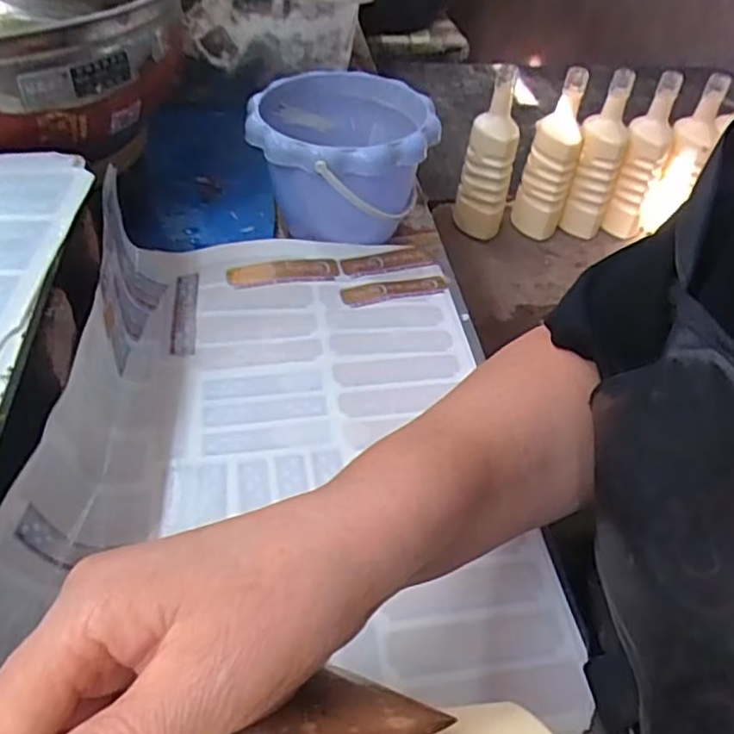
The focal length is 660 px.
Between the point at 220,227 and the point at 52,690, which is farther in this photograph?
the point at 220,227

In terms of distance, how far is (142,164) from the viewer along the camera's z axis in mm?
618

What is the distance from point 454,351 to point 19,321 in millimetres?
296

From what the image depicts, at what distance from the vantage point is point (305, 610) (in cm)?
17.9

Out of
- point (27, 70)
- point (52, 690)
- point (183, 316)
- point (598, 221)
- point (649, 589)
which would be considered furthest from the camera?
point (598, 221)

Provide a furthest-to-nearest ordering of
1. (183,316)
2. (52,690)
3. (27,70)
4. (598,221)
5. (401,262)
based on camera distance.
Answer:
(598,221) → (401,262) → (183,316) → (27,70) → (52,690)

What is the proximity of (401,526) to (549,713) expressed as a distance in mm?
184

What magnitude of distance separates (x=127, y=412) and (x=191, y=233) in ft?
0.675

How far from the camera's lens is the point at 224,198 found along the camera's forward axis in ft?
2.052

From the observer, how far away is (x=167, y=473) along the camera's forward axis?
41.0 centimetres

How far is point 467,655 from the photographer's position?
342 mm

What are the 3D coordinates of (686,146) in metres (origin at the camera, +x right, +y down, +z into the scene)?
(0.503, -0.348, 1.037)

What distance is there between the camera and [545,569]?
1.241 feet

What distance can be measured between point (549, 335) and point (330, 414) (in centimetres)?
17.7

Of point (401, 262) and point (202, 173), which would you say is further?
point (202, 173)

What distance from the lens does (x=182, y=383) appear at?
46.5 centimetres

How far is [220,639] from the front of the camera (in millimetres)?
169

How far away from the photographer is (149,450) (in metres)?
0.419

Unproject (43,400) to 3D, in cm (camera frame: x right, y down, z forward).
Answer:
(-16.1, 1.7, 32.8)

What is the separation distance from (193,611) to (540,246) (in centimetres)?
103.7

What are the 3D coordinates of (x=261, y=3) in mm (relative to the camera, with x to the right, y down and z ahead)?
(-102, -351, 636)

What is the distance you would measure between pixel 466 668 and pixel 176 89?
0.655 m

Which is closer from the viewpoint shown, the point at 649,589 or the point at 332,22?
the point at 649,589
